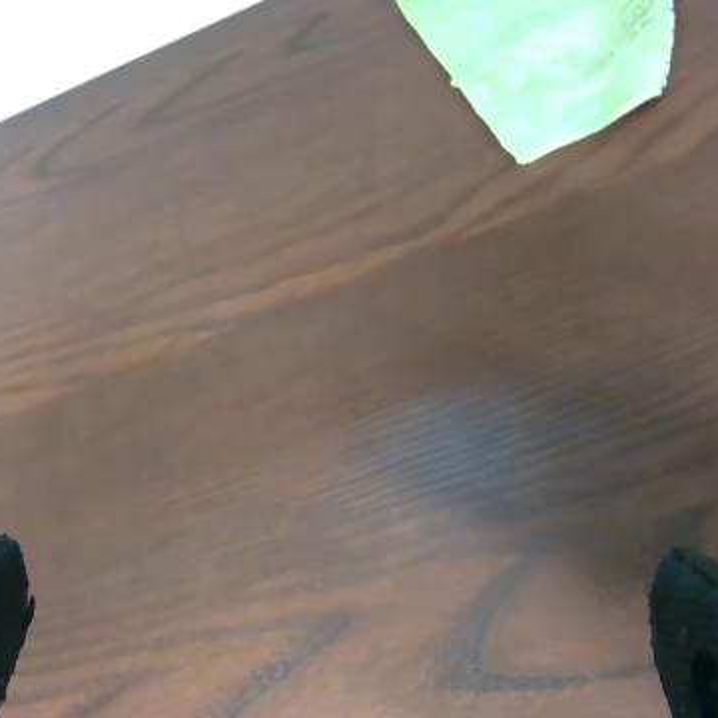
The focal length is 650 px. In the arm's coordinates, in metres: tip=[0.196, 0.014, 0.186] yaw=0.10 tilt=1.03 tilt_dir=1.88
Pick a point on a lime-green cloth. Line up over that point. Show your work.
Lime-green cloth: at (553, 62)
Where the gripper would land: (498, 702)
Error right in the image ≈ 0.083 m
Error up in the image ≈ 0.358 m
Image right, in the arm's axes = (cos(yaw), sin(yaw)) = (cos(0.10), sin(0.10)) = (0.995, 0.100)
Image up, in the arm's axes = (-sin(yaw), cos(yaw)) = (-0.100, 0.995)
Move = error right · image right + error up · image up = 0.083 · (0.995, 0.100) + 0.358 · (-0.100, 0.995) = (0.047, 0.365) m
New position = tip + move = (0.196, 0.014) + (0.047, 0.365) = (0.243, 0.379) m
Length of the move = √(0.047² + 0.365²) = 0.368 m
Lined up before the move (within 0.02 m)? 0.368 ≥ 0.02, so no
